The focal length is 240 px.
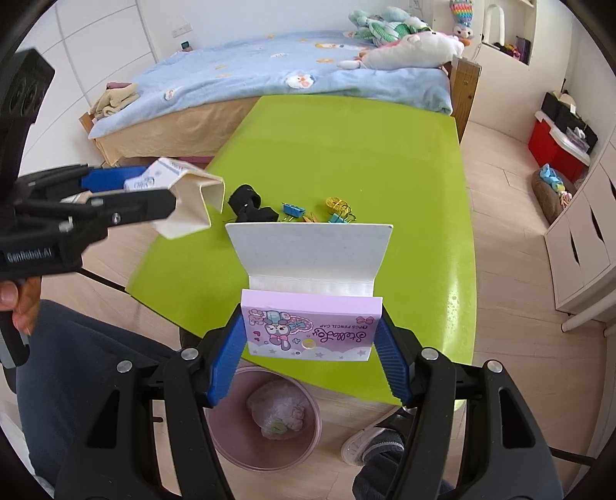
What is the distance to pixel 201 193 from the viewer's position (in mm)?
138

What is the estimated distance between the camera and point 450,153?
1.164 ft

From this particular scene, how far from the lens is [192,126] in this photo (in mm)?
715

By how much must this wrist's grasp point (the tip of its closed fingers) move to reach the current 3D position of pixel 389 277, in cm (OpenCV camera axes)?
(8.7, -0.6, 11.6)

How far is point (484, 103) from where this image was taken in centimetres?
96.8

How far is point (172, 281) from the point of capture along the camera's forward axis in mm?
268

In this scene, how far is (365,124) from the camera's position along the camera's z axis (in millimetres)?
410

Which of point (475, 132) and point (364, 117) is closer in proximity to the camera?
point (364, 117)

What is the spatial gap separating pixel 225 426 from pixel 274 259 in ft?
1.480

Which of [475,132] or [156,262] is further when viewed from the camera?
[475,132]

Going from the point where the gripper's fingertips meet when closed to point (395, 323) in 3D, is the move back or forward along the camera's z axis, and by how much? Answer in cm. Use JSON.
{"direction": "forward", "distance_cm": 9.0}

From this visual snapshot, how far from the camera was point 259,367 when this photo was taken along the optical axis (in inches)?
14.07

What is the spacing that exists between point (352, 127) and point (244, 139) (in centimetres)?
21.0

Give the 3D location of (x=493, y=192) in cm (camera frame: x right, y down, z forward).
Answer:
(80.4, -24.5, 77.4)

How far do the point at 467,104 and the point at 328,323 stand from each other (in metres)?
0.602

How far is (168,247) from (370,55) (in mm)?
674

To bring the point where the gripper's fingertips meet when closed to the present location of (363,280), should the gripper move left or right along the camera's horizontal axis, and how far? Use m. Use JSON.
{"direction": "right", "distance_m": 0.025}

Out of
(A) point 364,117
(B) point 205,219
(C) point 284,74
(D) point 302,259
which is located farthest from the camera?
(C) point 284,74

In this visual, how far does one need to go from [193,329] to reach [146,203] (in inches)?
7.05

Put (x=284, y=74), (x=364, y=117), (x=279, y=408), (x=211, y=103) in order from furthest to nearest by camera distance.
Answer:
1. (x=211, y=103)
2. (x=284, y=74)
3. (x=279, y=408)
4. (x=364, y=117)

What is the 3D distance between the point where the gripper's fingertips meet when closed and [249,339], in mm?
37

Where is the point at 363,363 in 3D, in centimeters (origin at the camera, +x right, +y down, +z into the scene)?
(5.2, 10.7, 20.0)

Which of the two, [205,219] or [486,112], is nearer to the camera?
[205,219]

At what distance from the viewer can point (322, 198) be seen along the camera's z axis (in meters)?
0.314

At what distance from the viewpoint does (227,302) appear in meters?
0.247

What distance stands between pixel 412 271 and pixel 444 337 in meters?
0.083

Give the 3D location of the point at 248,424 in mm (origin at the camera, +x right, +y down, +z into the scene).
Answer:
(-135, 402, 422)
